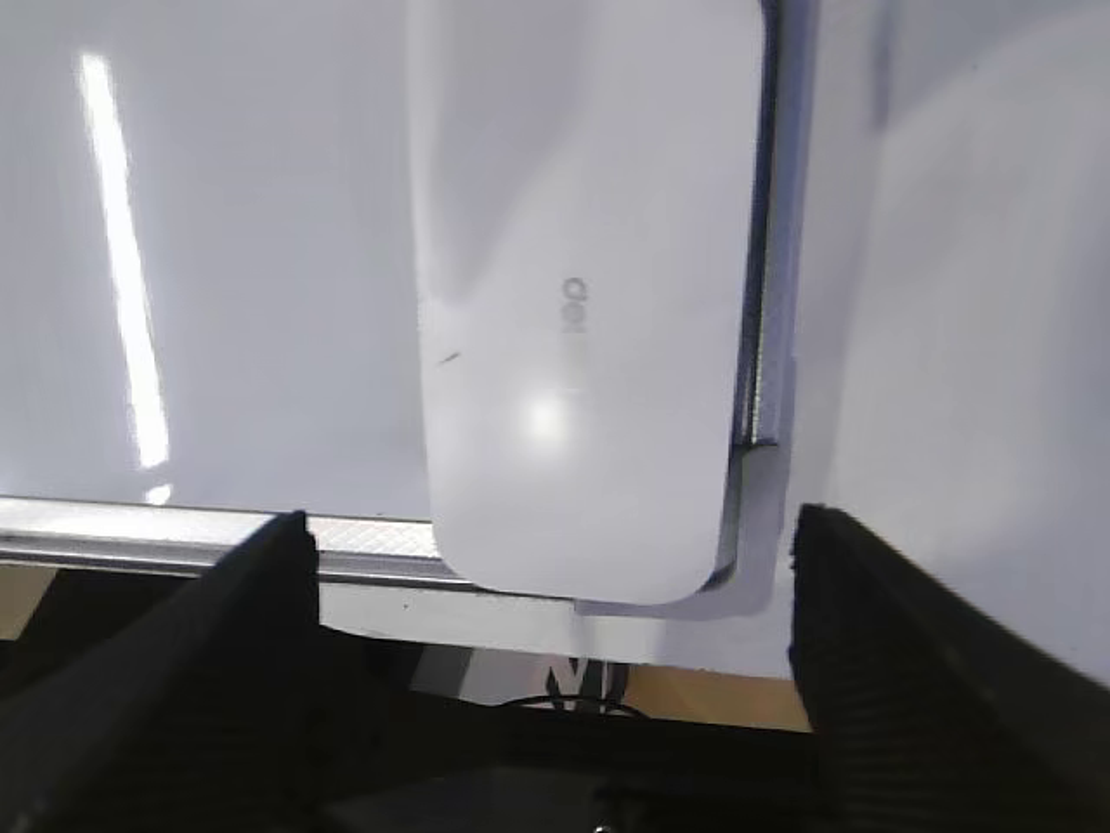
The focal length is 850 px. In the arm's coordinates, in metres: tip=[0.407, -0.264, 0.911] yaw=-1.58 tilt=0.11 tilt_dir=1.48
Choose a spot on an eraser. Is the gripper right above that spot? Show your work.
Eraser: at (583, 295)
Where the gripper would land: (572, 414)
Error right in the picture ~ 0.002 m
Error up in the picture ~ 0.024 m
Picture right, in the arm's axes = (cos(yaw), sin(yaw)) = (cos(-1.58), sin(-1.58)) = (-0.009, -1.000)
Picture up, in the arm's axes = (-sin(yaw), cos(yaw)) = (1.000, -0.009)
Move = error right * picture right + error up * picture up = 0.002 * (-0.009, -1.000) + 0.024 * (1.000, -0.009) = (0.024, -0.002) m
Target = tip + move = (0.407, -0.264) + (0.024, -0.002) = (0.431, -0.266) m
Length of the move = sqrt(0.024**2 + (-0.002)**2) = 0.024 m
Lined up (within 0.02 m)? 0.024 >= 0.02, so no
